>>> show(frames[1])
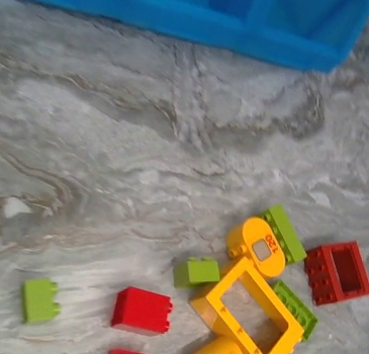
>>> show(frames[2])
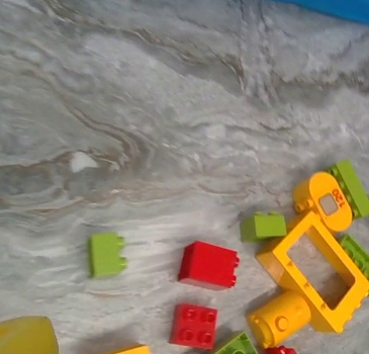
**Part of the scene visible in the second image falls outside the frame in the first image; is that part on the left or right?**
left

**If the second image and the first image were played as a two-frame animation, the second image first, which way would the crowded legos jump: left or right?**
left

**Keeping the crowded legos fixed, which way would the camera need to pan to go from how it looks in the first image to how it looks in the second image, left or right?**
left

